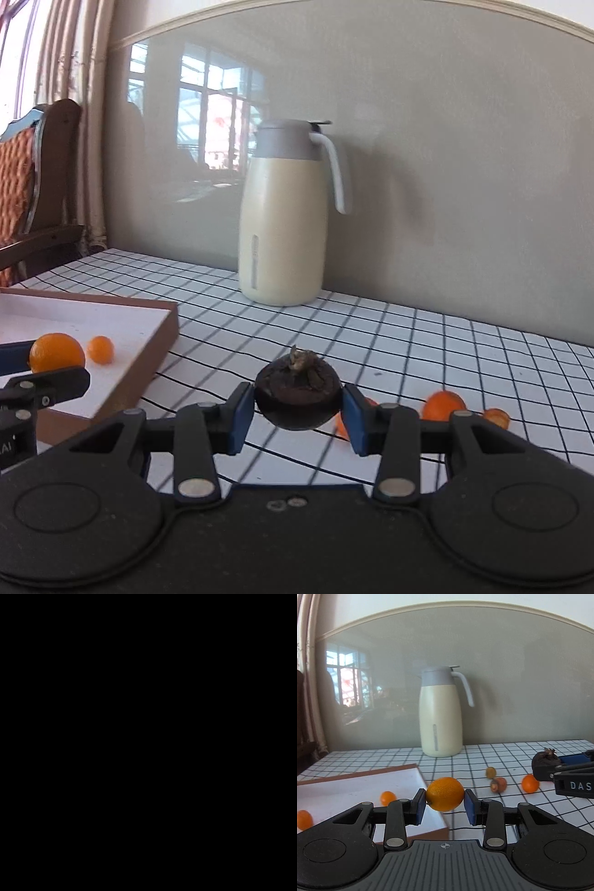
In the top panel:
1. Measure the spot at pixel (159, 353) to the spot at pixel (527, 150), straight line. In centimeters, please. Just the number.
60.8
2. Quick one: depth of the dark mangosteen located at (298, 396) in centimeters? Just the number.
13.4
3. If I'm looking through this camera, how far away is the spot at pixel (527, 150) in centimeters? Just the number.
42.5
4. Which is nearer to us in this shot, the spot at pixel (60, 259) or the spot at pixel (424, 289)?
spot at pixel (424, 289)
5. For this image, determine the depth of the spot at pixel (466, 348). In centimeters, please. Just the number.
43.0
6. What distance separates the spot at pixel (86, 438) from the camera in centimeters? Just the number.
6.9
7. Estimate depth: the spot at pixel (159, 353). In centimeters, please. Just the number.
35.1
